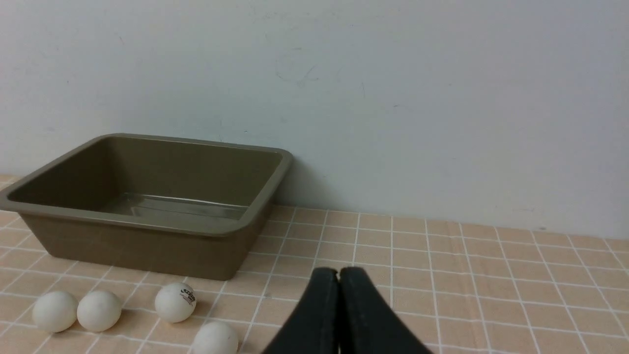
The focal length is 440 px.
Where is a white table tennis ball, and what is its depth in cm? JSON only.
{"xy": [99, 310], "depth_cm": 44.0}
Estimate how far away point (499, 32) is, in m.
0.520
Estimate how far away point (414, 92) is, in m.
0.572
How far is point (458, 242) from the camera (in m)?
0.609
